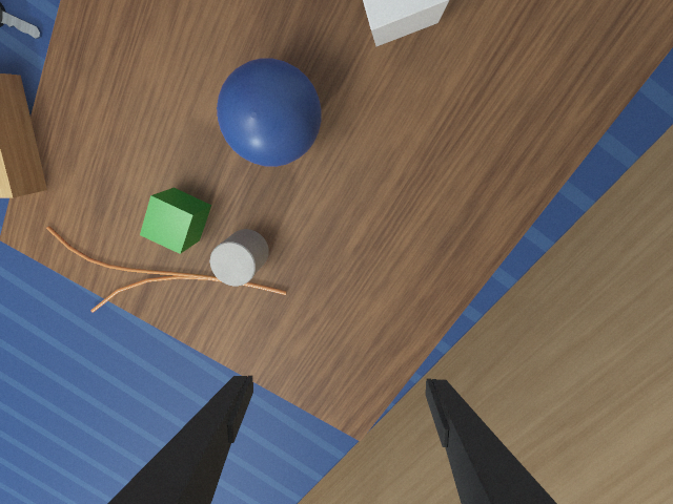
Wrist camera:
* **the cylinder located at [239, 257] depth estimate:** 30.4 centimeters.
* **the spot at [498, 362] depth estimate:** 80.0 centimeters.
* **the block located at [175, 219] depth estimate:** 30.4 centimeters.
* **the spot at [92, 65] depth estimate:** 30.9 centimeters.
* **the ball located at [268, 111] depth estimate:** 23.8 centimeters.
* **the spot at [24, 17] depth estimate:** 30.6 centimeters.
